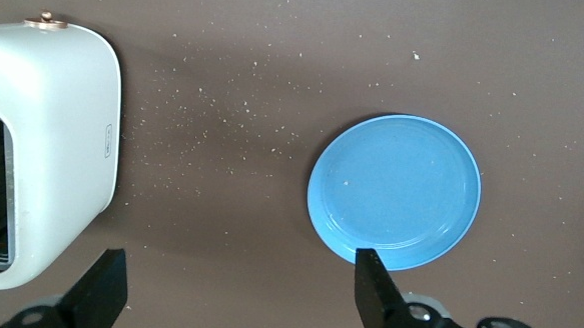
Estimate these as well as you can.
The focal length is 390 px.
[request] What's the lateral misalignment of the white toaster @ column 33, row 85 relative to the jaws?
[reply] About 16.6 centimeters left, I think.
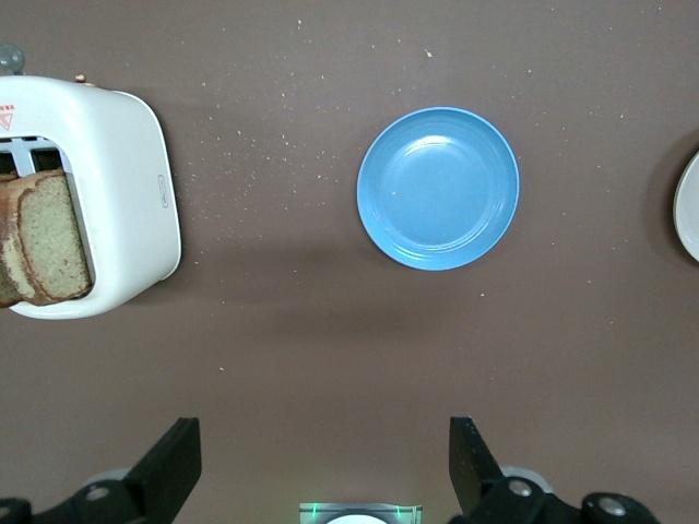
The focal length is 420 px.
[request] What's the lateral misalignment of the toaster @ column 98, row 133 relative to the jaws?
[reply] About 21.9 centimeters left, I think.
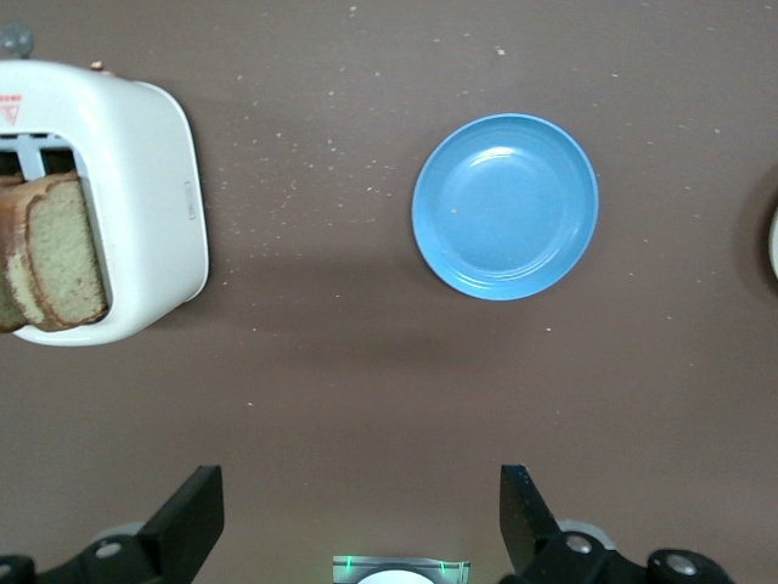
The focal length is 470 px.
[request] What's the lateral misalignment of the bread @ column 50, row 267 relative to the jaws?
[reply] About 22.6 centimeters left, I think.
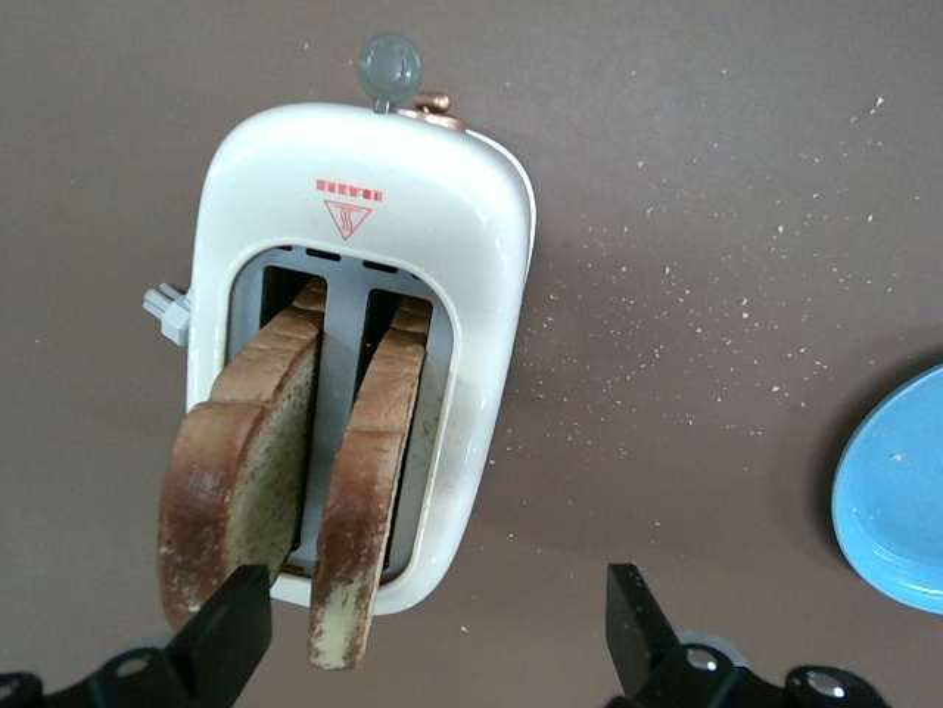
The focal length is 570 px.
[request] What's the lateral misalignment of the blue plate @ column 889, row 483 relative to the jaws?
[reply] About 29.0 centimeters right, I think.
